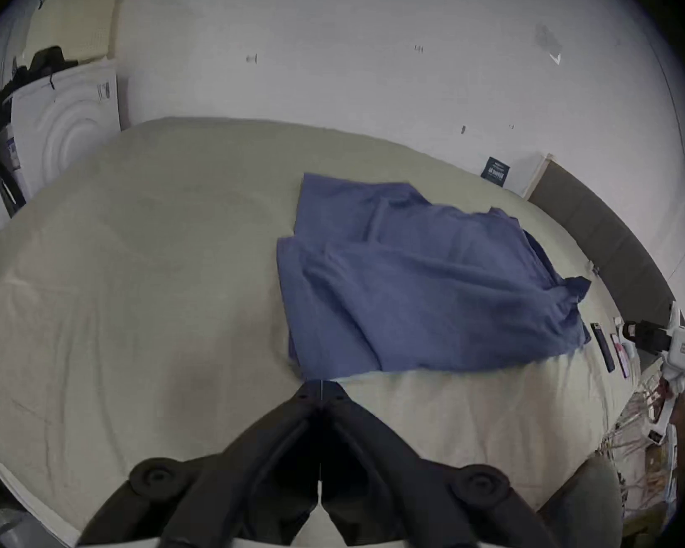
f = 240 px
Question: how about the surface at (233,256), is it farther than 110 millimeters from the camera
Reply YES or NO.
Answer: YES

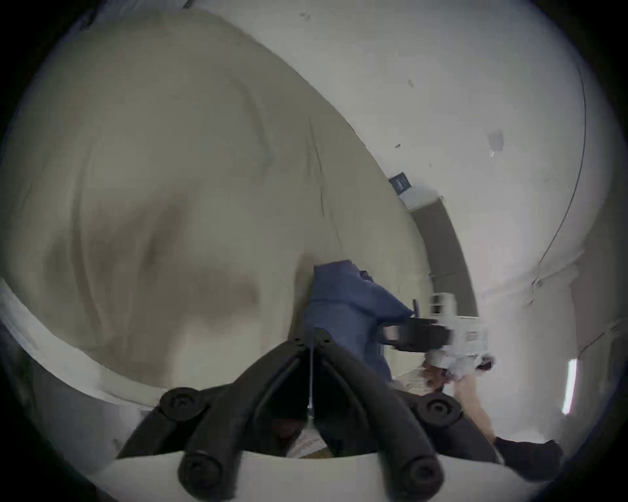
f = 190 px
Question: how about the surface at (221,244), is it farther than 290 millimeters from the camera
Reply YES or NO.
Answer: NO

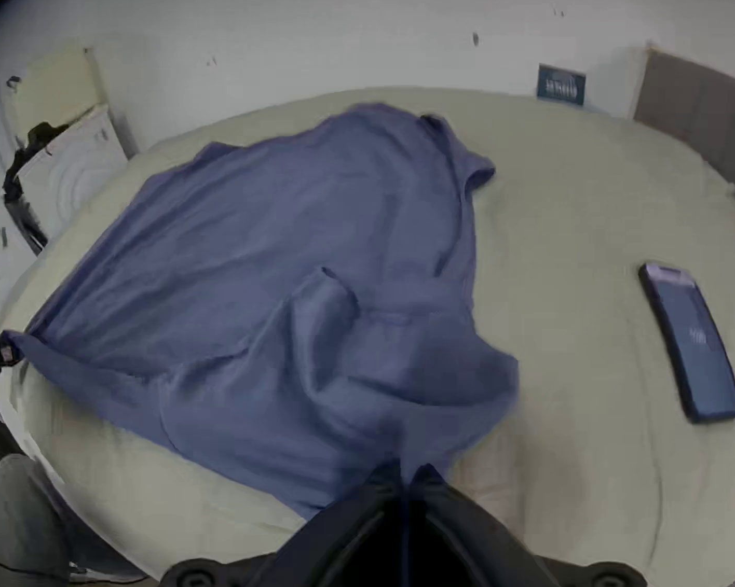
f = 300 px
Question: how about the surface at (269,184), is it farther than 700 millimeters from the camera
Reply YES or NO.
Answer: NO

